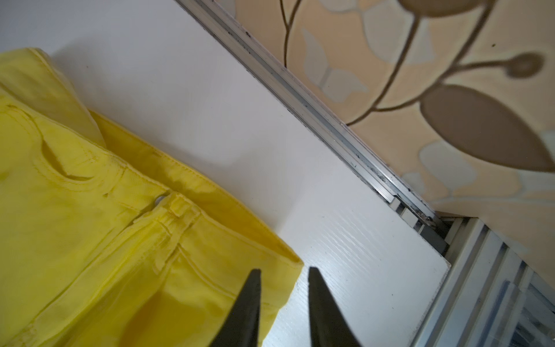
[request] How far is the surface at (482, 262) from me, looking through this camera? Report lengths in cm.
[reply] Around 22.8 cm.
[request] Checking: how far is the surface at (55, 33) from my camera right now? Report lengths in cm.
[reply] About 21.2 cm from the camera.
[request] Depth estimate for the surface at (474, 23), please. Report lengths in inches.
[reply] Looks like 5.1 in.
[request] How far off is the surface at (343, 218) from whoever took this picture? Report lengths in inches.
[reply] Maybe 8.5 in.
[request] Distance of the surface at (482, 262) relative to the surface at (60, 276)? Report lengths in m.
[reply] That's roughly 0.415 m.
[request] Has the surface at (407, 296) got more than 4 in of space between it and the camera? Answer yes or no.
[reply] Yes
